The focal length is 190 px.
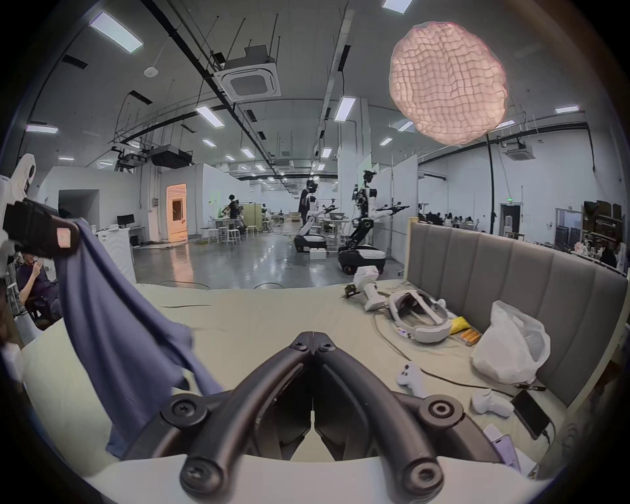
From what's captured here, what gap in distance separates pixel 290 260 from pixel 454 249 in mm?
3009

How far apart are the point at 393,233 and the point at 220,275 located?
3097mm

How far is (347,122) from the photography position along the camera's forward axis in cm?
516.8

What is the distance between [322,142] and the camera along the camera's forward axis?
6385 millimetres

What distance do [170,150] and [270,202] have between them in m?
4.182

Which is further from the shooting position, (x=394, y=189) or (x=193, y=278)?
(x=394, y=189)

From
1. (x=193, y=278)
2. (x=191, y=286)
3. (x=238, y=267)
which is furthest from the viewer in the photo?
(x=238, y=267)

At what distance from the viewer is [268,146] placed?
6621mm

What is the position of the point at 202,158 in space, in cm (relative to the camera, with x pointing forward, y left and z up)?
(606.9, 458.9, 380.2)

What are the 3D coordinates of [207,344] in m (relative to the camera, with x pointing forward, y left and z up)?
(0.494, 0.350, -0.299)

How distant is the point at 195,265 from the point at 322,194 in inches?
194.18

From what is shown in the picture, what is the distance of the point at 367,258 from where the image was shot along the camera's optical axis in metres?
2.531

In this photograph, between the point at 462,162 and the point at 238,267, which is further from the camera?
the point at 462,162

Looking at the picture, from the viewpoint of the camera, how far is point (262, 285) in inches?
88.50

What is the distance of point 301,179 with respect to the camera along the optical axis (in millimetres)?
6707

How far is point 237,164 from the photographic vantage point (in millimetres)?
6559

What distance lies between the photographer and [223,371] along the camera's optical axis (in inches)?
15.60

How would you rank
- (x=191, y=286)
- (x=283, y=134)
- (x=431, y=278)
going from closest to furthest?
(x=431, y=278) < (x=191, y=286) < (x=283, y=134)

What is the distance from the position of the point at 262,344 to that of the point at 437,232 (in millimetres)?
869

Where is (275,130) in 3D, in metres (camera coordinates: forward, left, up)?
(6.065, 1.519, 4.695)

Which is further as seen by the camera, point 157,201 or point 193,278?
point 157,201

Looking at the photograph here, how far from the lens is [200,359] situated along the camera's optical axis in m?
0.422

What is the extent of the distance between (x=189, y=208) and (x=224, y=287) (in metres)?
5.644
